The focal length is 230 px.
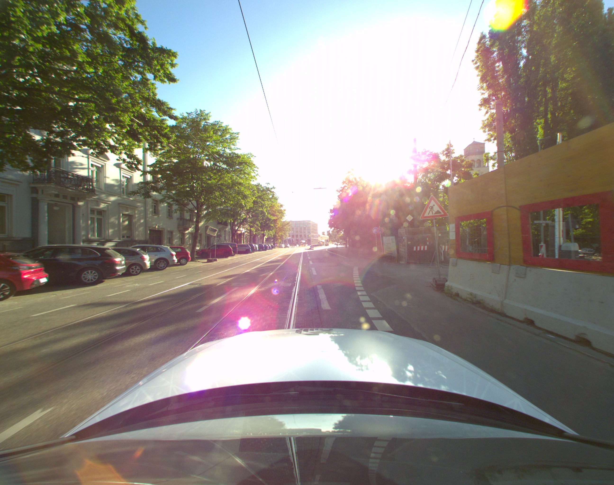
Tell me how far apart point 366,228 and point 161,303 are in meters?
29.2

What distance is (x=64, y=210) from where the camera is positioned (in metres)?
15.2

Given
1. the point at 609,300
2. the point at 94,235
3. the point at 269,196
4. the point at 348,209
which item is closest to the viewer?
the point at 609,300

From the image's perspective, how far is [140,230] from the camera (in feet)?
70.8

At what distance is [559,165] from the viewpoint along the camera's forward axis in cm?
368

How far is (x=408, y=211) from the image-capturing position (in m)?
20.7

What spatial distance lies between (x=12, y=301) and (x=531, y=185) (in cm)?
1327

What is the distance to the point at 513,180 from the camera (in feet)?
14.7

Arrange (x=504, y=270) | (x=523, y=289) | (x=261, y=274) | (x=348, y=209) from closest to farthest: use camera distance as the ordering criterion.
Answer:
(x=523, y=289), (x=504, y=270), (x=261, y=274), (x=348, y=209)

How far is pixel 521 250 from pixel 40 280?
1345 cm

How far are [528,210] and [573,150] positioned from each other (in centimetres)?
109

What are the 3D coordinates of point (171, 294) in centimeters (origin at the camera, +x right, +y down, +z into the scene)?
(-436, 165, 718)

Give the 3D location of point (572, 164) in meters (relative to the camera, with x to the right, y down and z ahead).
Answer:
(3.97, -1.15, 3.50)

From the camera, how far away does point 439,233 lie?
18488 millimetres

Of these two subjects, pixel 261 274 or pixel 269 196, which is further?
pixel 269 196

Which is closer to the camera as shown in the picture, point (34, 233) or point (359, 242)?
point (34, 233)

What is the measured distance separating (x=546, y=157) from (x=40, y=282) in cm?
1385

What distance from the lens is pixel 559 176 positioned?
3.68 meters

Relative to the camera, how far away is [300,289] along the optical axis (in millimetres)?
7479

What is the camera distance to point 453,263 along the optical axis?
21.3 ft

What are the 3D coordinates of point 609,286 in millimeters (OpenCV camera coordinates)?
(4010, 597, 3092)

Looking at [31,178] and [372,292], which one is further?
[31,178]

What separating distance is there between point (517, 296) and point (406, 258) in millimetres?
12512
